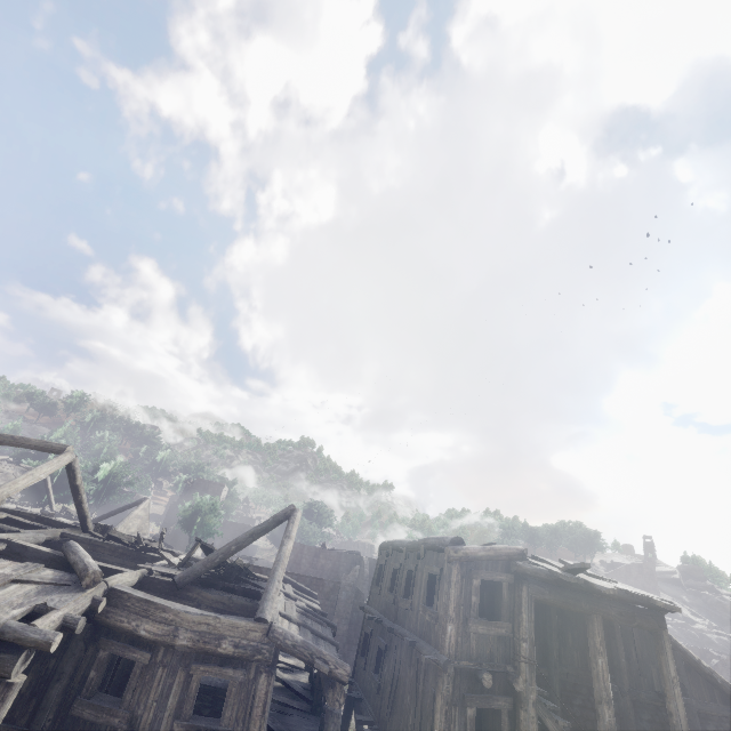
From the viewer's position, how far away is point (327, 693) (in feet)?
31.7

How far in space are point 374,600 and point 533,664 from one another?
8820 mm

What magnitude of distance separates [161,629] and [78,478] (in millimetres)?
9040

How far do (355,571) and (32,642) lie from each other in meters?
25.8

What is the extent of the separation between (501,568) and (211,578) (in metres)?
10.1

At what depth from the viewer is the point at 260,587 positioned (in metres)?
13.5

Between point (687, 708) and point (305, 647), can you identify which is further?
point (687, 708)

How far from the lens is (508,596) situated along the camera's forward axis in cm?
1055

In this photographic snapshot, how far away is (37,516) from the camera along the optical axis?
683 inches

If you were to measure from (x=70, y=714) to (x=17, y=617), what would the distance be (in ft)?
9.83

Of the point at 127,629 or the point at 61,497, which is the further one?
the point at 61,497

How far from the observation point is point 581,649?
12.2m

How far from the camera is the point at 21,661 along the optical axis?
7.29 metres

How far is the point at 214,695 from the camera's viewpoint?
1266cm

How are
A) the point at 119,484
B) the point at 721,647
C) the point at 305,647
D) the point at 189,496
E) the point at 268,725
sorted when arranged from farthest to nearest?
the point at 721,647
the point at 189,496
the point at 119,484
the point at 268,725
the point at 305,647

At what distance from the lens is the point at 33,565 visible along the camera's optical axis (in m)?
9.38

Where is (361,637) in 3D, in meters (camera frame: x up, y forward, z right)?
(-12.57, 16.86, -0.18)

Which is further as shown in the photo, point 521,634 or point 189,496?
point 189,496

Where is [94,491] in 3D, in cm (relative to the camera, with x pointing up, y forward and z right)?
(-1423, 4122, -3059)

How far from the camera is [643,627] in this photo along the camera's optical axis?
10.8 meters

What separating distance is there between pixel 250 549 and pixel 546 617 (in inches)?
2455

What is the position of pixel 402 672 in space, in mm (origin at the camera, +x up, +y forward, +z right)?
(-9708, 11570, 1175)

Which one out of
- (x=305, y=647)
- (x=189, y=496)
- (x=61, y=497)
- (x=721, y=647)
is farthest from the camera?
(x=721, y=647)
